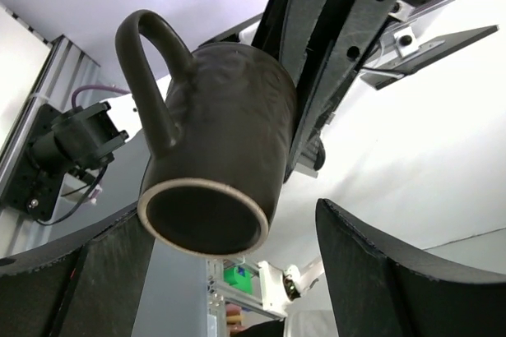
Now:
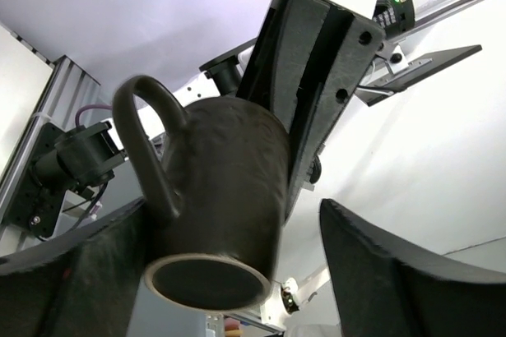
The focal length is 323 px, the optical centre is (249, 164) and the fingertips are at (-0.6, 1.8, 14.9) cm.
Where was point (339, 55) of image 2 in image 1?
[352, 11]
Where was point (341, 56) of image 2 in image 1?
[354, 12]
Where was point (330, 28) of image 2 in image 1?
out of view
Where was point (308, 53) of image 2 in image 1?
[320, 7]
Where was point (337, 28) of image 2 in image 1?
out of view
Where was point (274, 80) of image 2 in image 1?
[284, 34]
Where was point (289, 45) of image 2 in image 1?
out of view
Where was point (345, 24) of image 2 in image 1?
out of view
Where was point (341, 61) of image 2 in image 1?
[355, 17]
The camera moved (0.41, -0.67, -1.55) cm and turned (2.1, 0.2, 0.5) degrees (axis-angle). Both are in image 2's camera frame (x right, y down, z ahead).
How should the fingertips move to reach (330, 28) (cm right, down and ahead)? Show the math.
Match in image 1: out of view, so can't triangulate
Depth ≈ 18.0 cm
Right of the camera = (x - centre x) · depth / focal length = (330 - 249) · 18.0 / 323 = 4.5 cm
Down from the camera = (y - centre y) · depth / focal length = (28 - 164) · 18.0 / 323 = -7.6 cm
From the fingertips = (right, down, depth) - fingertips = (4.5, -7.6, 18.0) - (-0.6, 1.8, 14.9) = (5.1, -9.4, 3.1) cm
Between the fingers? no
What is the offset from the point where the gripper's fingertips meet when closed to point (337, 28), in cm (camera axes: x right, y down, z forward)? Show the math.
Match in image 1: out of view, so can't triangulate
Depth ≈ 18.0 cm
Right of the camera ≈ 5.0 cm
Down from the camera ≈ -7.7 cm
From the fingertips = (right, down, depth) - fingertips = (5.0, -7.7, 18.0) - (-0.6, 1.8, 14.9) = (5.6, -9.5, 3.1) cm
Between the fingers? no
